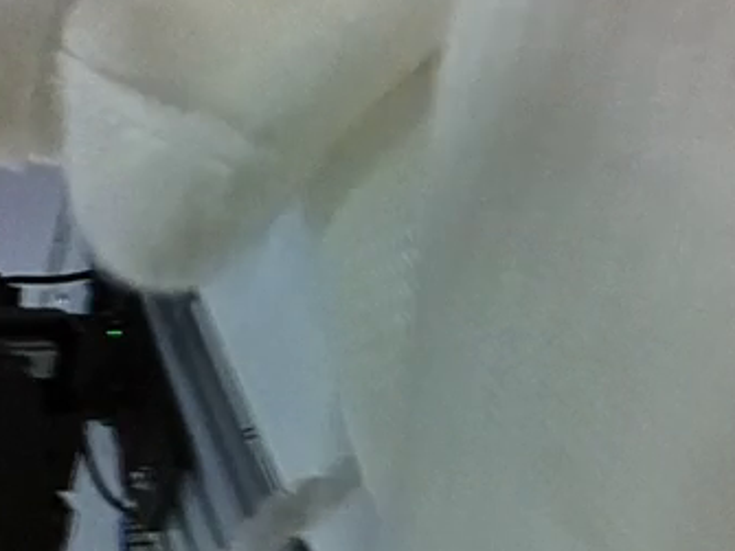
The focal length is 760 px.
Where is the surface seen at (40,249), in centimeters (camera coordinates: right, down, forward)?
(-26.8, -2.4, 58.1)

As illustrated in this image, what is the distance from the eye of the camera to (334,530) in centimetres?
27.6

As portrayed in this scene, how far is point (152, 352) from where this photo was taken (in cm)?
40.6

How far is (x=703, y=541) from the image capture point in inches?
5.65

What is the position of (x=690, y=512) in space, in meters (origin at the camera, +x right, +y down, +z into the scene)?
(0.069, 0.051, 0.147)

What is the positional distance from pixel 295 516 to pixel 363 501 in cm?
4.9

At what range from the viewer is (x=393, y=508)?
0.24 m

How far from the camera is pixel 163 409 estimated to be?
1.252 feet

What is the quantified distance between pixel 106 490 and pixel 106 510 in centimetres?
4.2

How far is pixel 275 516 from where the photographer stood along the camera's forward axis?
0.31 meters

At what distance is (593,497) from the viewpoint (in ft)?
0.55

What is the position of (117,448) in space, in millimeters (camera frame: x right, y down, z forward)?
(-148, 100, 420)

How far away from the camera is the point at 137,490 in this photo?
39.9 centimetres

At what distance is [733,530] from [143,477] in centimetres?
32.3

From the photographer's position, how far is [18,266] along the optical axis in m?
0.58
